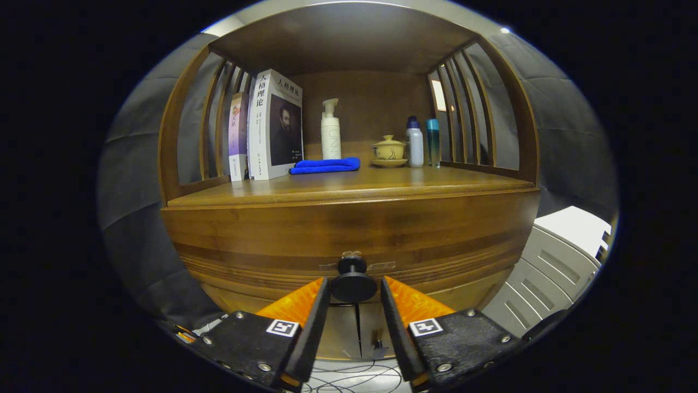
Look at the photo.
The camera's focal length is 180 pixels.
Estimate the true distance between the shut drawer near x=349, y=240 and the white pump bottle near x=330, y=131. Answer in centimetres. They're about 30.2 centimetres apart.
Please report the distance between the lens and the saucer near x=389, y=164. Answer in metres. 0.369 metres, roughly.
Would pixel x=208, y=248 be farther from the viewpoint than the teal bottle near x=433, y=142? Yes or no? No.
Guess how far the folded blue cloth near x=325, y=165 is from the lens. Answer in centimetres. It's 34.7 centimetres away.
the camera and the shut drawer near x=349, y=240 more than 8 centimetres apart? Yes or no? Yes.
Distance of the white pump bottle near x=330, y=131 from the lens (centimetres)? It's 36.1 centimetres away.
